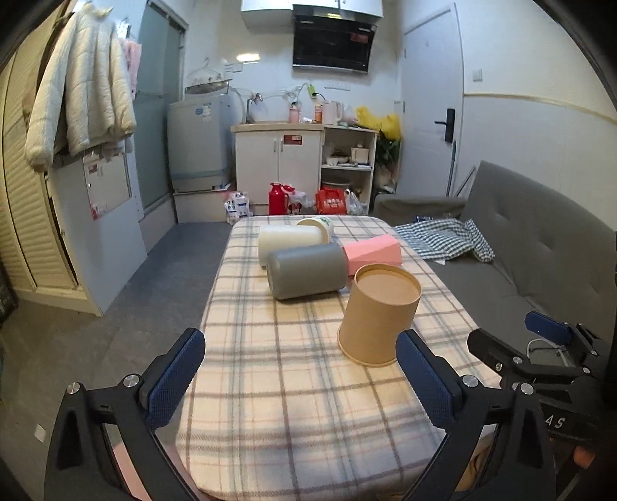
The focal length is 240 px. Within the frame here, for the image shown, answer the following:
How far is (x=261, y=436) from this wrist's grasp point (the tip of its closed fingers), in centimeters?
12.9

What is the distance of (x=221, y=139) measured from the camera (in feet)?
5.296

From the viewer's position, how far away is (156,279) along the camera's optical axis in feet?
3.895

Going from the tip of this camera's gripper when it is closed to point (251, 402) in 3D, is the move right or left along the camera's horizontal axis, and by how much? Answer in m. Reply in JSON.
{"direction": "left", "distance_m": 0.046}

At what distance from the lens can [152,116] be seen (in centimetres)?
125.9

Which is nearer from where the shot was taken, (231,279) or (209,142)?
(231,279)

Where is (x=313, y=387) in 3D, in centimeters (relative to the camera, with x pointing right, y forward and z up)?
(1.4, 21.8, -12.5)

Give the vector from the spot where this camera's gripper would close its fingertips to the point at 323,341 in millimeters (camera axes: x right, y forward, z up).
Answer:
(28, 142, -57)

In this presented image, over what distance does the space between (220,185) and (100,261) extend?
115.2 centimetres

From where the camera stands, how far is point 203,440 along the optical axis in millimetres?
157

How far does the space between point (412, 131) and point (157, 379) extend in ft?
7.472

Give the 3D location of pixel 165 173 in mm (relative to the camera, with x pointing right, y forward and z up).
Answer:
(-1118, 1649, 757)

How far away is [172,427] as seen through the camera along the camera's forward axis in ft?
1.744

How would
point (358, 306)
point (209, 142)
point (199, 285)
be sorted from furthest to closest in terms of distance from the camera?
point (209, 142)
point (199, 285)
point (358, 306)

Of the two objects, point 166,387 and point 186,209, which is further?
point 186,209

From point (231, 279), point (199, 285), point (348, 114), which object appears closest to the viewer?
point (231, 279)

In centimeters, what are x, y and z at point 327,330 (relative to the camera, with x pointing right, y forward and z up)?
(3.5, 28.8, -8.3)

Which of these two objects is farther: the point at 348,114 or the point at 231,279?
the point at 348,114

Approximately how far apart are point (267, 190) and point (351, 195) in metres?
0.700

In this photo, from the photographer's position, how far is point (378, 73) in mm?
1699

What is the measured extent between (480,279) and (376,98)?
204.3 cm

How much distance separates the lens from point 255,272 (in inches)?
15.36

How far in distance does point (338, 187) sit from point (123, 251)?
1.727 m

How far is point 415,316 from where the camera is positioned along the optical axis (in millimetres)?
306

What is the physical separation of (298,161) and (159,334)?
1605 mm

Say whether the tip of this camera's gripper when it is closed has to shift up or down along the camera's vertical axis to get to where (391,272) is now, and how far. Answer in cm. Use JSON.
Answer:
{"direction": "up", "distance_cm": 2.5}

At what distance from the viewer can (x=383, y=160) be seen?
1.986 m
